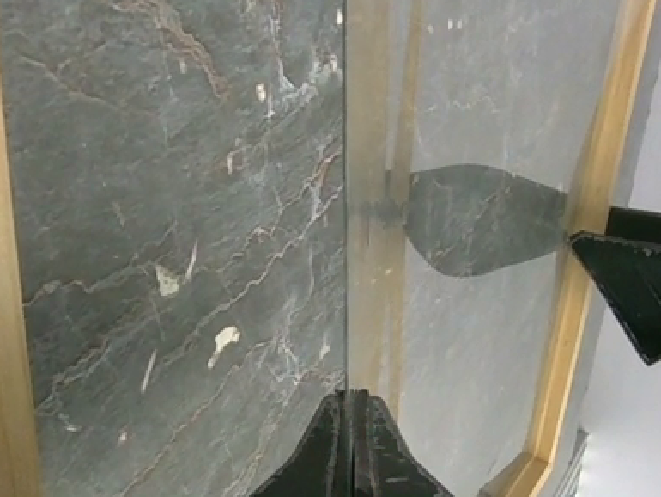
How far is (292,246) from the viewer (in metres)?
0.18

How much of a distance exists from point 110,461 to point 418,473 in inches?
2.61

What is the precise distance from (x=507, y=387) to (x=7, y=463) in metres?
0.33

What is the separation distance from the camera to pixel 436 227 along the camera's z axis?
0.25 meters

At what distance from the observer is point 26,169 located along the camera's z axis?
10.9 centimetres

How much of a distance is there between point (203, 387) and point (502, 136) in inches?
6.81

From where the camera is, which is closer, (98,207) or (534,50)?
(98,207)

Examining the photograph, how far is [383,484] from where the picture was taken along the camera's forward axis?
0.306 feet

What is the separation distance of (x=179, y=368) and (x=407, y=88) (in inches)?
4.06

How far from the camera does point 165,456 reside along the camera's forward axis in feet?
0.50

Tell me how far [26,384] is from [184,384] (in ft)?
0.16

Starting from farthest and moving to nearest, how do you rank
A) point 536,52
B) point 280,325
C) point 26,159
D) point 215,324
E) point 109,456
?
point 536,52, point 280,325, point 215,324, point 109,456, point 26,159

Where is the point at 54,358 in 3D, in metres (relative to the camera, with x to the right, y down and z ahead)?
(-0.045, 0.018, 0.121)

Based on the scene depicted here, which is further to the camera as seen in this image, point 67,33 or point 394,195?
point 394,195

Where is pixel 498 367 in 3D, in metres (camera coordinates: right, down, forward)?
(0.085, 0.060, 0.367)

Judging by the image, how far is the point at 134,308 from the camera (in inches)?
5.28

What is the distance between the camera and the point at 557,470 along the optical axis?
24.31 inches

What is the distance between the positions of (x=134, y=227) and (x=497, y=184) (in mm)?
192

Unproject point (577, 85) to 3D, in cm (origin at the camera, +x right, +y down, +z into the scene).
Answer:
(12.0, -7.9, 36.5)

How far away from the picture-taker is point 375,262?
8.45 inches

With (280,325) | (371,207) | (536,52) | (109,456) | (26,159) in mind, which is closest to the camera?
(26,159)

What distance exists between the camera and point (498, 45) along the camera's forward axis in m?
0.26

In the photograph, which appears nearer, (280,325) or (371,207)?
(280,325)
